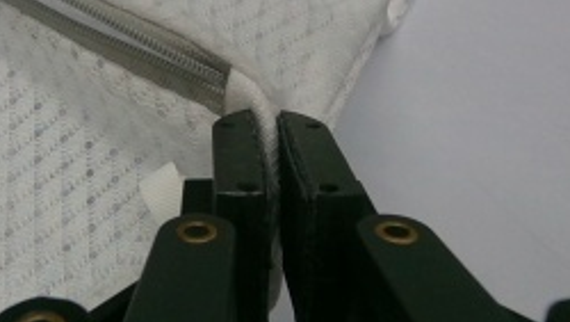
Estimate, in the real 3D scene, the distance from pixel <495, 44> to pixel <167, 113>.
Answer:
~16.1 centimetres
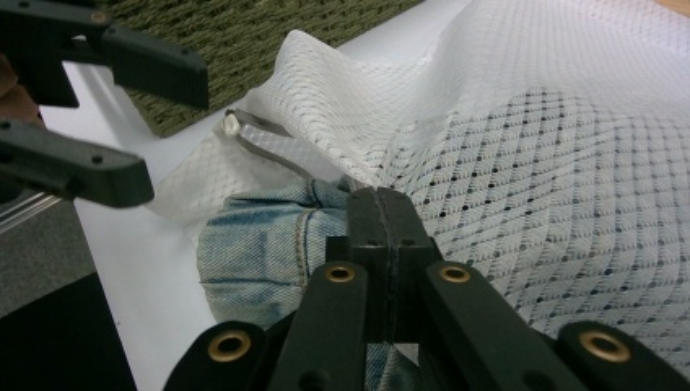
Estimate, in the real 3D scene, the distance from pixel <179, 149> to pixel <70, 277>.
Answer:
~105.7 centimetres
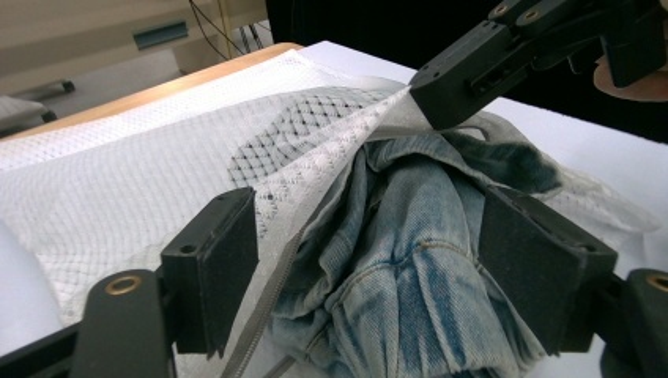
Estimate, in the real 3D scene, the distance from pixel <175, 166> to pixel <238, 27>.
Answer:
~138.9 centimetres
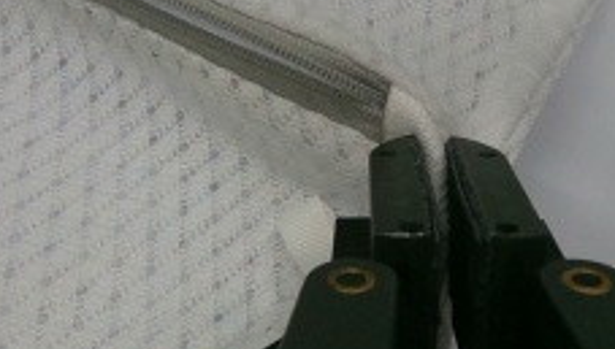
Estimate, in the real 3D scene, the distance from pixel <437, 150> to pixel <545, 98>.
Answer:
~6.9 centimetres
